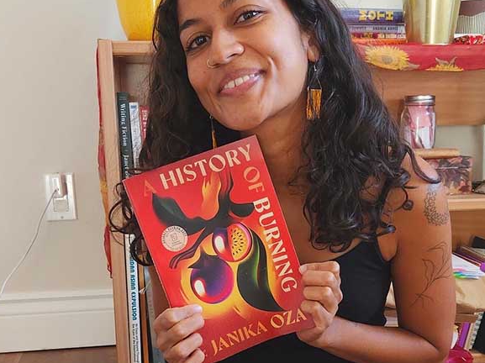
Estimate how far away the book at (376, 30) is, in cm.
149.0
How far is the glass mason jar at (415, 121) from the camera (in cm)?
152.0
